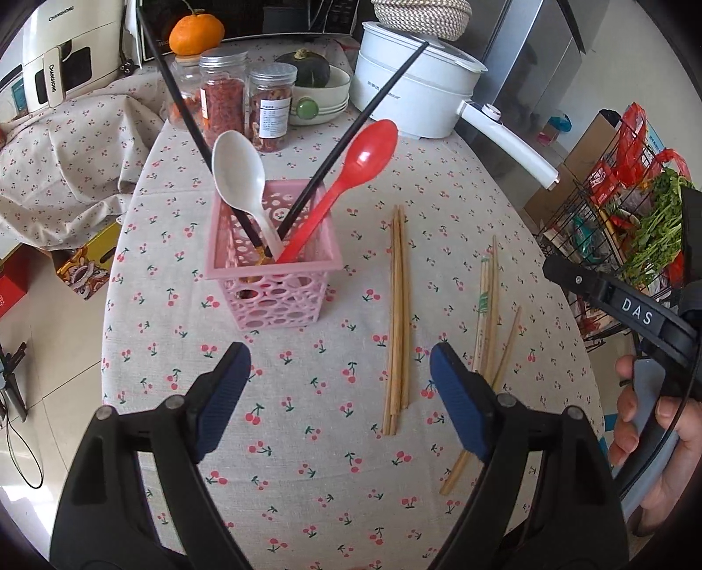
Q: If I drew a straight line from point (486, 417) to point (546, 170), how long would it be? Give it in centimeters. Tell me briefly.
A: The distance of point (486, 417) from point (546, 170) is about 44.5 centimetres.
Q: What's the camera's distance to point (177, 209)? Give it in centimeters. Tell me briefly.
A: In camera coordinates, point (177, 209) has a depth of 26.5 centimetres.
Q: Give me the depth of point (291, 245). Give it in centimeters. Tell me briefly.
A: Point (291, 245) has a depth from the camera of 17.6 centimetres.
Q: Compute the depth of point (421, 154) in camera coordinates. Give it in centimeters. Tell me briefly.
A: The depth at point (421, 154) is 41.4 centimetres.
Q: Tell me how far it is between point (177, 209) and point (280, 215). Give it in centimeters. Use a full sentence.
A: The vector from point (177, 209) to point (280, 215) has a length of 15.8 centimetres.
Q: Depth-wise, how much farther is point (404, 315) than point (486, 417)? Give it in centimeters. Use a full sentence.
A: The depth of point (404, 315) minus the depth of point (486, 417) comes out to 18.6 centimetres.
